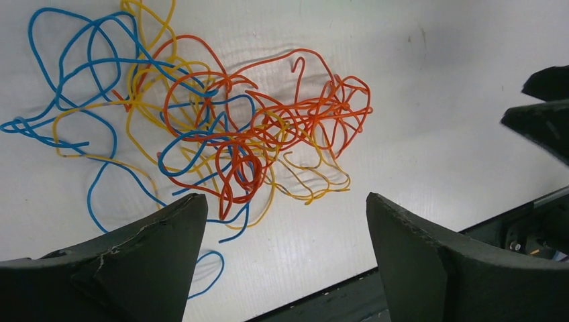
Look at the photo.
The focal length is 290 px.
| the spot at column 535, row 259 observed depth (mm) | 67 |
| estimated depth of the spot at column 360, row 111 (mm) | 255 |
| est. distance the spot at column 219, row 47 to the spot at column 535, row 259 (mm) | 204 |
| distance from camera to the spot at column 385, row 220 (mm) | 118 |
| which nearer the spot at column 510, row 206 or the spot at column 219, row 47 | spot at column 219, row 47 |
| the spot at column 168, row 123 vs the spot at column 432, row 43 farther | spot at column 432, row 43 |
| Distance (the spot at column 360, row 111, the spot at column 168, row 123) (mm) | 160 |
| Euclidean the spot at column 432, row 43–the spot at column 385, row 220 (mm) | 221 |
